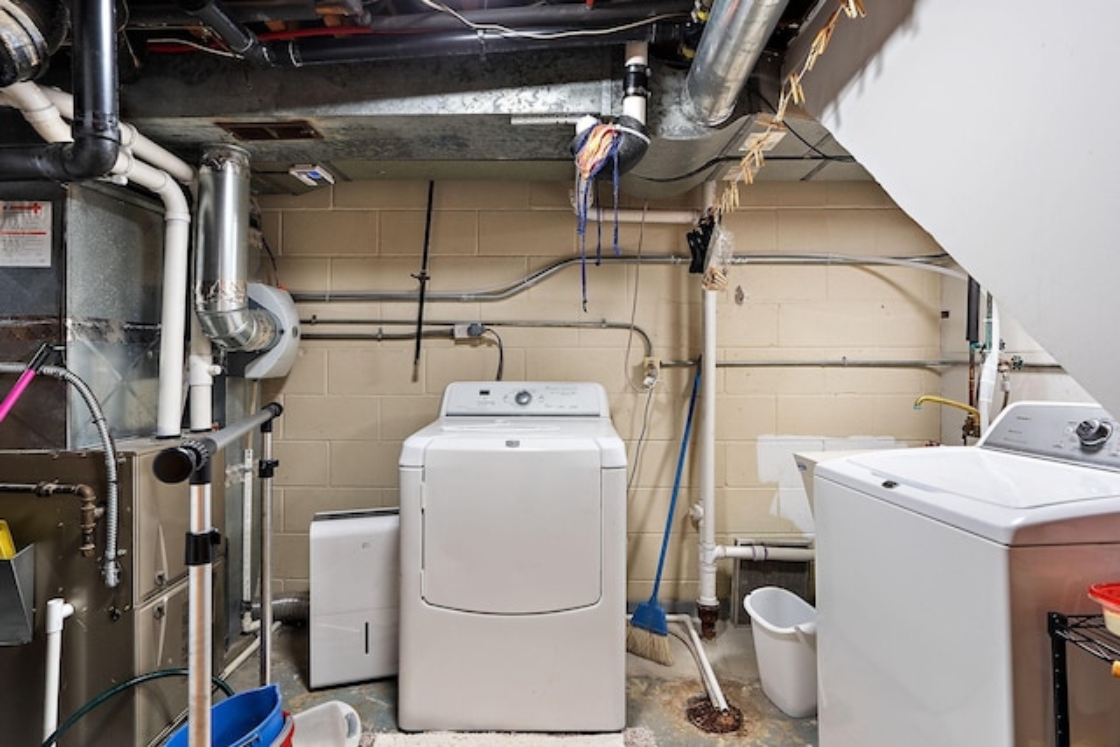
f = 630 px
What is the depth value of the white clothes dryer @ column 513, row 560?
A: 4.6 feet
B: 9.2 feet
C: 13.0 feet
D: 6.5 feet
D
What is the depth value of the vertical white pipe @ column 707, row 453?
A: 8.7 feet
B: 4.7 feet
A
What is the depth value of the furnace vent pipe @ column 226, row 254?
A: 13.4 feet
B: 2.1 feet
C: 7.2 feet
D: 3.8 feet
C
What is the depth value of the broom?
A: 2.4 feet
B: 4.5 feet
C: 1.3 feet
D: 8.5 feet
D
Jaw opening for the vertical white pipe @ column 707, row 453?
A: 0.4 feet
B: 0.7 feet
C: 0.2 feet
D: 1.3 feet
C
From this photo, how wide is the white clothes dryer @ column 513, row 560?
A: 20.8 feet
B: 4.8 feet
C: 10.0 feet
D: 2.3 feet
D
